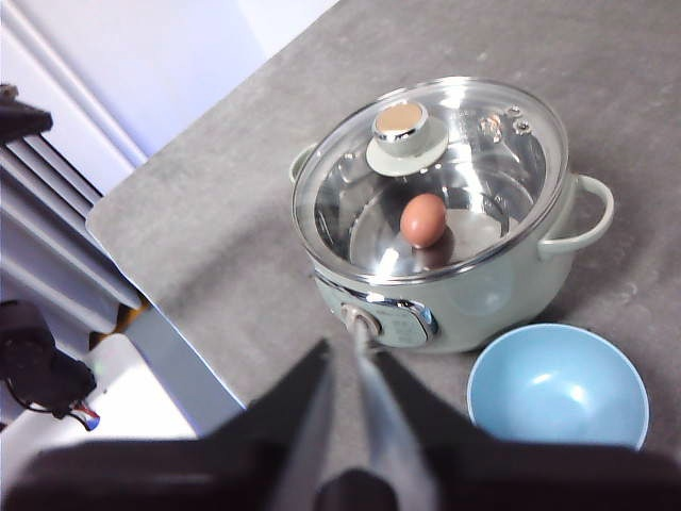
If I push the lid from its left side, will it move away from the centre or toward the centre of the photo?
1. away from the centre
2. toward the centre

1.

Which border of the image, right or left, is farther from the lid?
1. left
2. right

1.

